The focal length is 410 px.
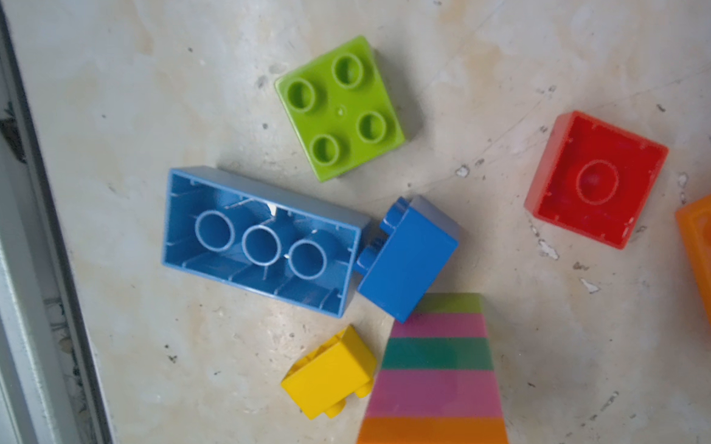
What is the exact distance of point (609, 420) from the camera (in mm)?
149

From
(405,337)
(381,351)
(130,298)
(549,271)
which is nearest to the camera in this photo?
(405,337)

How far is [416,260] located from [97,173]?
131mm

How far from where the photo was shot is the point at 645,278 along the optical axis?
0.451ft

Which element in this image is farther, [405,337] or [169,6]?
[169,6]

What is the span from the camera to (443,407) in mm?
86

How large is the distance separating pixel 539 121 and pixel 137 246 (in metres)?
0.16

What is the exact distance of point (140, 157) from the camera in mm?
177

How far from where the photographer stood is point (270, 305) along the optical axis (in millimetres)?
176

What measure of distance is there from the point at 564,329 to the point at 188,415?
0.17m

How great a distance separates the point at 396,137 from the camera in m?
0.13

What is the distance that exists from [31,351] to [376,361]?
15.0 centimetres

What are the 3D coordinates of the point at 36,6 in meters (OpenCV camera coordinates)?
(-0.106, -0.068, 0.175)

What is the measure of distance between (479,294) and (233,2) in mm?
130

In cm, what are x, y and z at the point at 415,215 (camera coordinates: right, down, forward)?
(1.9, -0.1, 12.4)

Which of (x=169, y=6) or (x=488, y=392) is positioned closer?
(x=488, y=392)

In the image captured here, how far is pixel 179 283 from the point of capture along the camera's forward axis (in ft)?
0.60

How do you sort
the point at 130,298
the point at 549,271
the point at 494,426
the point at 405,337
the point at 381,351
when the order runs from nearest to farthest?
the point at 494,426, the point at 405,337, the point at 549,271, the point at 381,351, the point at 130,298

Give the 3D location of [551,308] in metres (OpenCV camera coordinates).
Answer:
(0.078, 0.032, 0.148)

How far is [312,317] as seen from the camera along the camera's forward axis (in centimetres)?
17.3

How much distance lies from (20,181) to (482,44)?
0.19m

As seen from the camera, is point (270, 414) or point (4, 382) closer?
point (270, 414)

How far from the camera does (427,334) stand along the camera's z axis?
12.2 centimetres
